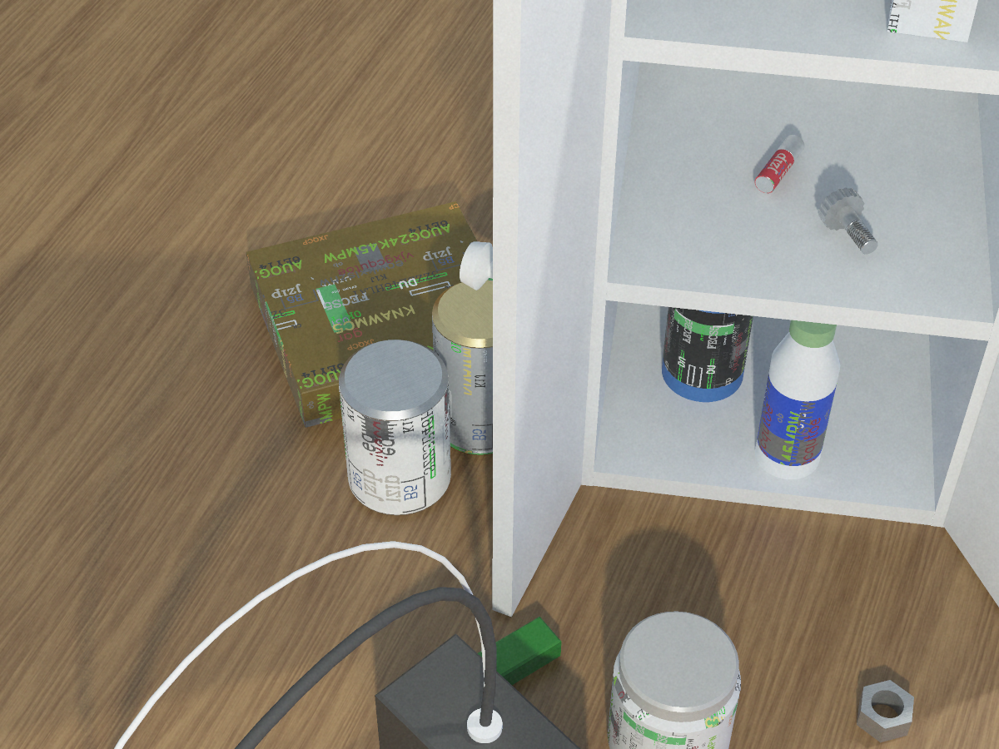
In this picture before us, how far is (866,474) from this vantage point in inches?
47.35

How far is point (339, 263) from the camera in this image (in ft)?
4.32

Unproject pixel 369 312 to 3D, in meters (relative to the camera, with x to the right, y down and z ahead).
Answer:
(-0.099, -0.047, 1.279)

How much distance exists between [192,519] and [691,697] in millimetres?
398

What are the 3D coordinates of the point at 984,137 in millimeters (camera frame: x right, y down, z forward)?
(330, -161, 1149)

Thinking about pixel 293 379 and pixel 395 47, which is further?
pixel 395 47

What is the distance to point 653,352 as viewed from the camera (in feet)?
4.21

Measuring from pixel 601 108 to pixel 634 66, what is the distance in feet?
0.59

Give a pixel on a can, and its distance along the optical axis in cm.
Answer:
[396, 426], 112.1 cm

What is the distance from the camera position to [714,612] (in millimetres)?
1141

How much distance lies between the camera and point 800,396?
113.6 cm

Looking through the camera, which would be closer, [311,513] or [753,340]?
[311,513]

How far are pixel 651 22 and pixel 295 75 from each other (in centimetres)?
66.5

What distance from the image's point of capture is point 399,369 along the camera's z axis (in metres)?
1.14

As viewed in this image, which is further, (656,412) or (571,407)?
(656,412)

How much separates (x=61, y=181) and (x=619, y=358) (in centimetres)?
51.4

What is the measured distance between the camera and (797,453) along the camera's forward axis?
1.18 metres

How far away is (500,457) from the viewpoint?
101.7cm

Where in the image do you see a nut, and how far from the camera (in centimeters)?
(888, 698), 108.6 centimeters
